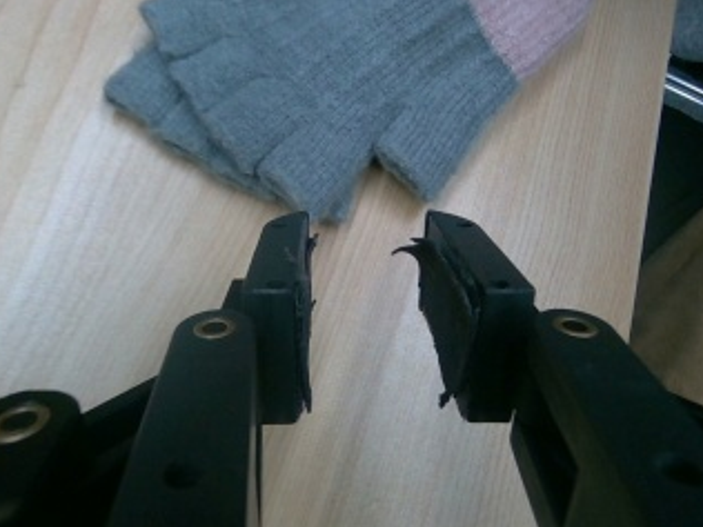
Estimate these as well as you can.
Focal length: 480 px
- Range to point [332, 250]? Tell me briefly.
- Roughly 0.166 m from the viewpoint.
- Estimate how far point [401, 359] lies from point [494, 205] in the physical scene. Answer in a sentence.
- My estimate is 0.069 m.
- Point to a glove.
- [310, 72]
